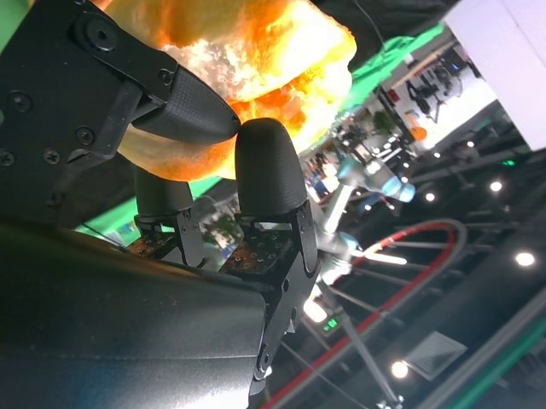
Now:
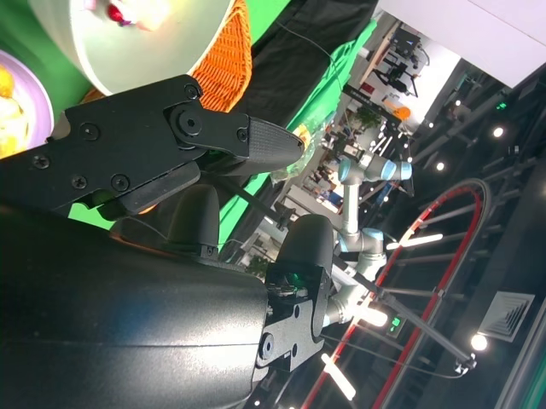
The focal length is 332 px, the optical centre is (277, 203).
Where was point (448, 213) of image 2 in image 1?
[419, 243]
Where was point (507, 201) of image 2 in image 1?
[476, 253]
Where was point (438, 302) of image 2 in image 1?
[378, 321]
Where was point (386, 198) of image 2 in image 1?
[368, 207]
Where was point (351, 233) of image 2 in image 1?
[327, 231]
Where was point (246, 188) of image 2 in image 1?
hidden
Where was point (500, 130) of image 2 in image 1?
[498, 185]
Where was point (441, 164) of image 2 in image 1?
[431, 195]
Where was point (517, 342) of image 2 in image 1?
[434, 382]
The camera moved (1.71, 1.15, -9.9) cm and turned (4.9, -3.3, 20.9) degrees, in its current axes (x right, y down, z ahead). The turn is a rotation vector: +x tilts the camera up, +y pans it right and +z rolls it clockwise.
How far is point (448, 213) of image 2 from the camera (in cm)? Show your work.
Match in image 1: (419, 243)
Lens distortion: small
With the camera's turn undone = (419, 243) rotated by (-4.9, 3.3, -20.9) degrees = (453, 214)
Disparity in x = 453 - 448 = 5 px, too small to triangulate
Depth ~ 519.7 cm
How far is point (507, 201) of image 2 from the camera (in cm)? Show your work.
Match in image 1: (476, 253)
Lens distortion: small
With the camera's turn undone = (476, 253) rotated by (-4.9, 3.3, -20.9) degrees = (514, 202)
Disparity in x = 514 - 507 = 7 px, too small to triangulate
Depth ~ 419.1 cm
